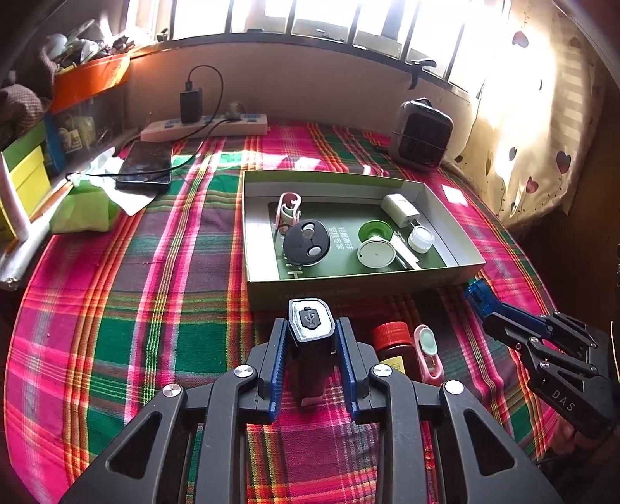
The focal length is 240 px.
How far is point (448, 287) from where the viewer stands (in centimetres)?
22.3

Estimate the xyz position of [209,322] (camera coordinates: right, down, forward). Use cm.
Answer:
(-7.3, 4.3, 15.9)

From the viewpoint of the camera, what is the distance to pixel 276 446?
0.113m

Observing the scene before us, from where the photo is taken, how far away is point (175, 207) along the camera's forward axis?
0.767ft

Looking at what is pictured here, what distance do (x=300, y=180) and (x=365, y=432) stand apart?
247mm

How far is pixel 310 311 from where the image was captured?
0.380 ft

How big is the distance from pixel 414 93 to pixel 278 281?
24.11 inches

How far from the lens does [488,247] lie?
11.61 inches

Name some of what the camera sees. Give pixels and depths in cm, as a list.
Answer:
- green-and-white spool [374,248]: 20.1 cm
- grey rubber USB cap [310,317]: 11.2 cm
- small grey fan heater [421,134]: 36.4 cm
- red cap [391,334]: 15.0 cm
- pink-and-green plaid cloth [155,310]: 15.5 cm
- shallow green cardboard box [349,289]: 17.3 cm

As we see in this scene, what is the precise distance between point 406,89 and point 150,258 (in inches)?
25.18

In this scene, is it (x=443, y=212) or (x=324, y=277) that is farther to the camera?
(x=443, y=212)

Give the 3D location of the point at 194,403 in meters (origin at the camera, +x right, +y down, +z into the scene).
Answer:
(-0.039, 0.047, 0.063)

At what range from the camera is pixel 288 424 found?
124 millimetres

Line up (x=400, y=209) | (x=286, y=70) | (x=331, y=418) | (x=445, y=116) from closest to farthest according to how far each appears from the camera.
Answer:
(x=331, y=418) < (x=400, y=209) < (x=445, y=116) < (x=286, y=70)

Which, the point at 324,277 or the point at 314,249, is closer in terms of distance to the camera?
the point at 324,277

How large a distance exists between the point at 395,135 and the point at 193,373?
1.544ft

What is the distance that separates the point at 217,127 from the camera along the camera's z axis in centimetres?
36.7

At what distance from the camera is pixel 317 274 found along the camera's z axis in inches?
7.99
